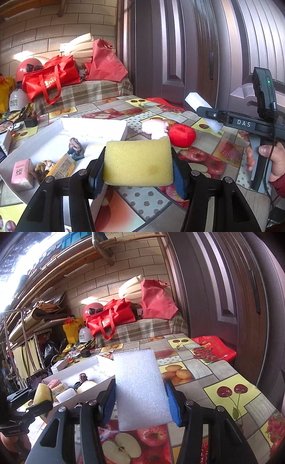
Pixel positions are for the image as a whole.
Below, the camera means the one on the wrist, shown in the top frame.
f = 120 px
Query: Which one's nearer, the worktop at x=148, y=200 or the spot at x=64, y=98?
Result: The worktop at x=148, y=200
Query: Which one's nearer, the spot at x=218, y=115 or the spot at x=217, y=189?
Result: The spot at x=217, y=189
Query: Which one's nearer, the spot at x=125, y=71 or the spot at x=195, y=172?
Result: The spot at x=195, y=172
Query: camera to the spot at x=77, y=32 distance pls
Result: Approx. 79.6 centimeters
